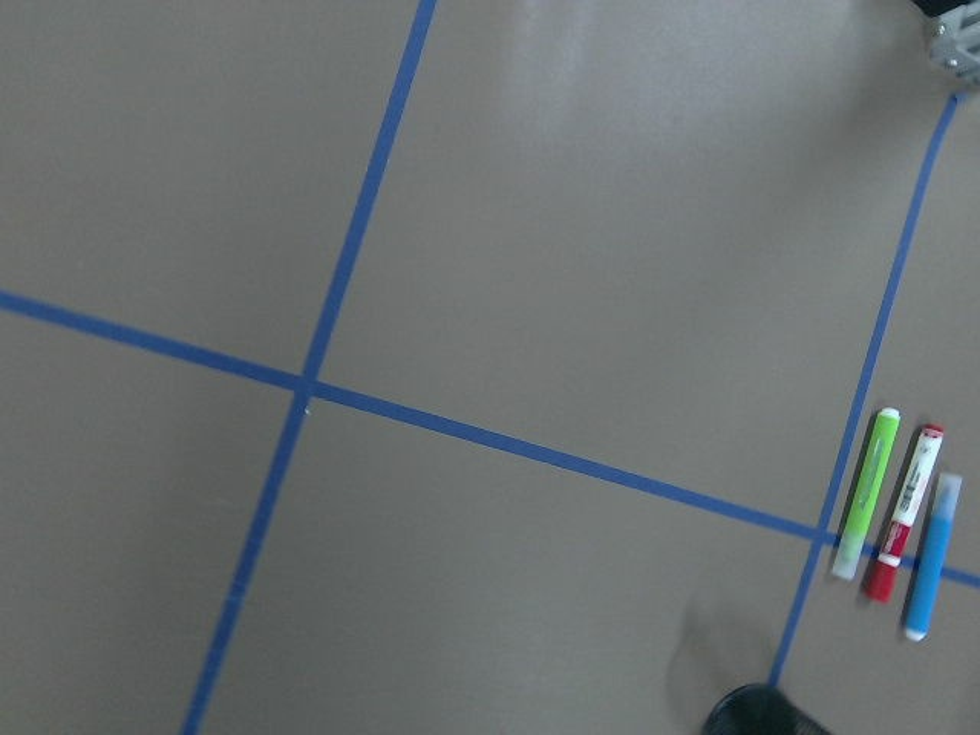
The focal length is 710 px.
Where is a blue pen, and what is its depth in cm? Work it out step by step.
Pixel: (947, 493)
Opposite edges: (913, 640), (952, 475)
Apparent size = sqrt((952 - 913)^2 + (640 - 475)^2) = 170 px
Real size ≈ 13.6 cm
Distance = focal length * real size / apparent size = 710 * 13.6 / 170 = 56.8 cm
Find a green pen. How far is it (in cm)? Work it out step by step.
Pixel: (885, 424)
Opposite edges: (841, 578), (891, 409)
Apparent size = sqrt((891 - 841)^2 + (578 - 409)^2) = 176 px
Real size ≈ 13.5 cm
Distance = focal length * real size / apparent size = 710 * 13.5 / 176 = 54.5 cm
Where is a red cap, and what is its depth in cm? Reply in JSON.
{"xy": [882, 578], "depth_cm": 55.3}
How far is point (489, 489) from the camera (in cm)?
47.3
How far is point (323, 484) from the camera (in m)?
0.444
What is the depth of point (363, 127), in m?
0.436
